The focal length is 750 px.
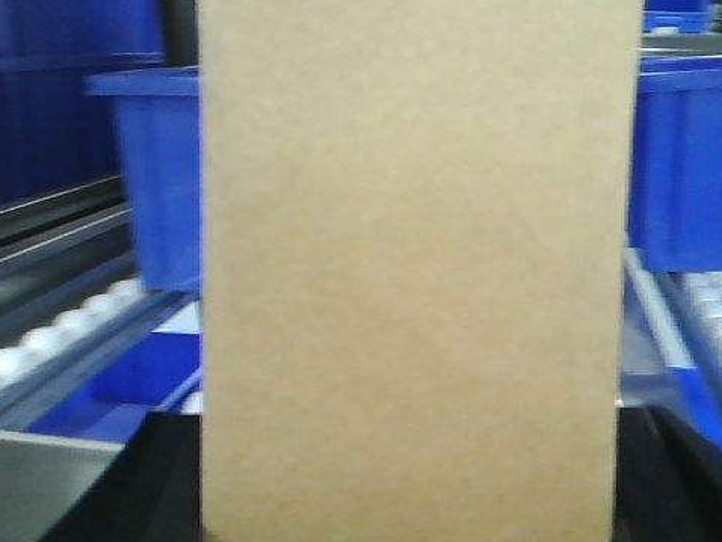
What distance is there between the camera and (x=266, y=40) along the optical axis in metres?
0.083

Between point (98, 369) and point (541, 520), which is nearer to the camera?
point (541, 520)

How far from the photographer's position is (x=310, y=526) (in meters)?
0.089

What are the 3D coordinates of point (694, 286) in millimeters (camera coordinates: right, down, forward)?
(275, 12, 608)

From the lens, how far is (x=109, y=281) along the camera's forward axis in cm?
69.5

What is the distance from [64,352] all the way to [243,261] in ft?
1.609

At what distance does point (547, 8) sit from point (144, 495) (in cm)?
7.2

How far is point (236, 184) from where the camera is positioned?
85 millimetres

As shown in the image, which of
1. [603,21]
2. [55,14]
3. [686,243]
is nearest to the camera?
[603,21]

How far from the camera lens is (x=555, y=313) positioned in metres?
0.084

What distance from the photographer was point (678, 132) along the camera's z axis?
593 mm

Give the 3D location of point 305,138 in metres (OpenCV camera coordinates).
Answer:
(-0.006, -0.015, 0.084)

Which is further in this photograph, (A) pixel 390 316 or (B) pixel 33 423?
(B) pixel 33 423

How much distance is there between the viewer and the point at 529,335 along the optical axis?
85 millimetres

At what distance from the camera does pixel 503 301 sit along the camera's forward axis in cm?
8.4

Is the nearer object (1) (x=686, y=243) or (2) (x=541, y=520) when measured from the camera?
(2) (x=541, y=520)

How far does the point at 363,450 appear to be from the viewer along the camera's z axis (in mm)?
88

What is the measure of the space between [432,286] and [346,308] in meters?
0.010

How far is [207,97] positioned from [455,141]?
0.028 m

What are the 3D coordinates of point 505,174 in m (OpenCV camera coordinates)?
(0.016, -0.011, 0.082)

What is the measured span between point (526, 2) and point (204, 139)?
39mm

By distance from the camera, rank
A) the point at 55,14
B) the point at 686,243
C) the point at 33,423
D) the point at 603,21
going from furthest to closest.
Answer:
the point at 55,14 → the point at 686,243 → the point at 33,423 → the point at 603,21
